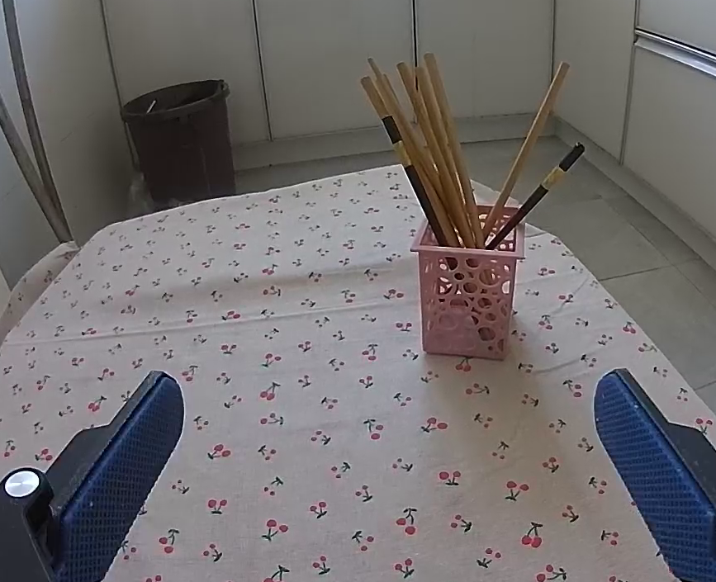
Say the depth of the pink holder at (468, 296).
A. 590 mm
B. 966 mm
C. 1582 mm
D. 360 mm
D

Quick sanity check: the whole table at (310, 523) more than 150 mm out from the camera?
A. No
B. Yes
B

The surface at (518, 545) vs the surface at (128, 486): is the first one nearer the camera?
A. Yes
B. No
B

